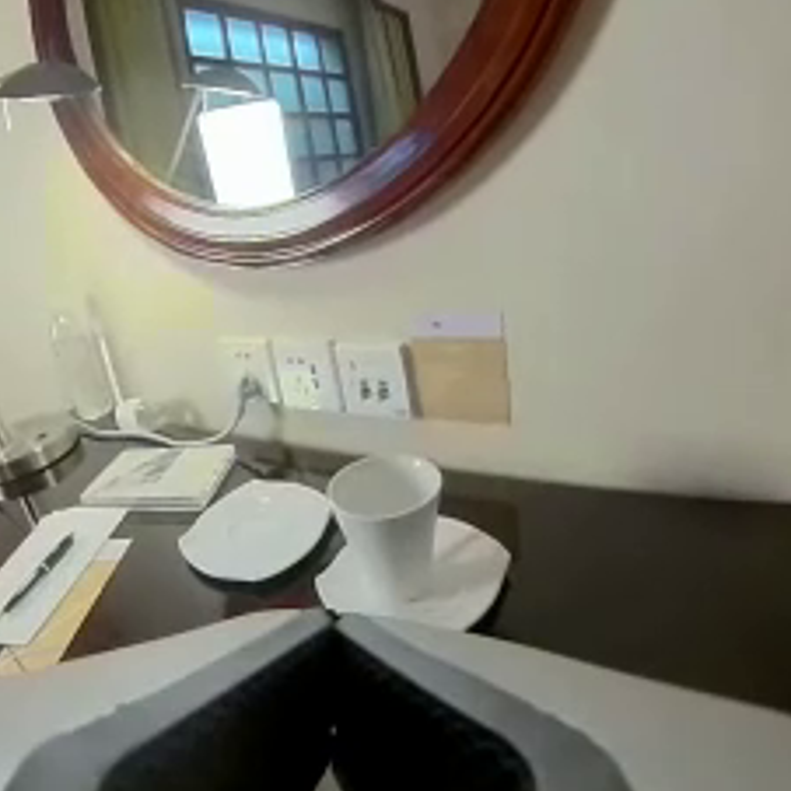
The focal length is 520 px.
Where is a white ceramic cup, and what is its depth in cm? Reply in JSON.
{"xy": [383, 498], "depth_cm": 40.7}
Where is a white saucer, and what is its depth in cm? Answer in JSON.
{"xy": [260, 530], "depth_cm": 50.7}
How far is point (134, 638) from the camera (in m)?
0.398
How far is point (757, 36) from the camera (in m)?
0.289
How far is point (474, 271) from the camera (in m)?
0.481
